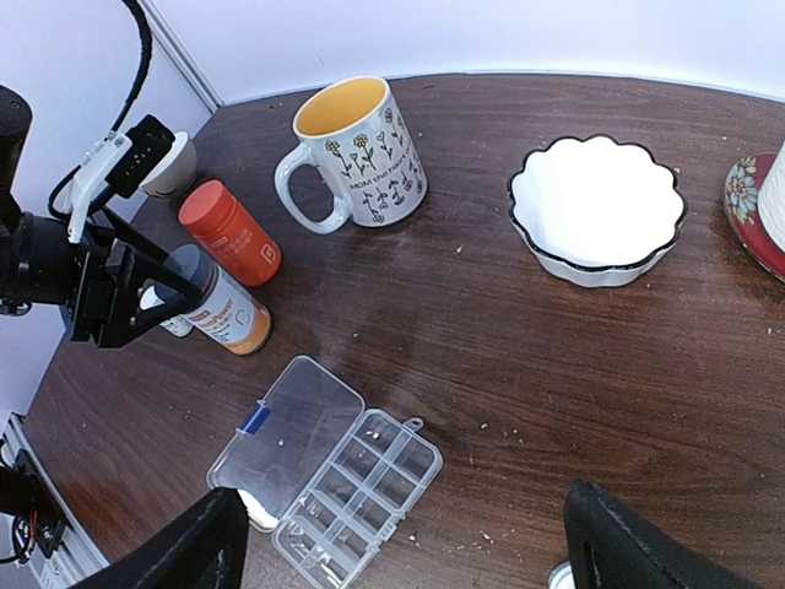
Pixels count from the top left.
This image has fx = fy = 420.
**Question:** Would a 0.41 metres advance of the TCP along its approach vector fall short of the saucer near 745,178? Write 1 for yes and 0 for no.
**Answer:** 0

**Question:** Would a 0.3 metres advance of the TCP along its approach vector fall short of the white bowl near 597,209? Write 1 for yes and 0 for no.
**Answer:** 0

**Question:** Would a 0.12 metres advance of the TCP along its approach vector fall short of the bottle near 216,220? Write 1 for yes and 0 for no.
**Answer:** 1

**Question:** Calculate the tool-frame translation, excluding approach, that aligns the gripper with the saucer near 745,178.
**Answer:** 0.308 metres right / 0.070 metres up

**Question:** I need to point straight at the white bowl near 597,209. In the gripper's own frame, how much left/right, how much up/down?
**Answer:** 0.161 metres right / 0.024 metres up

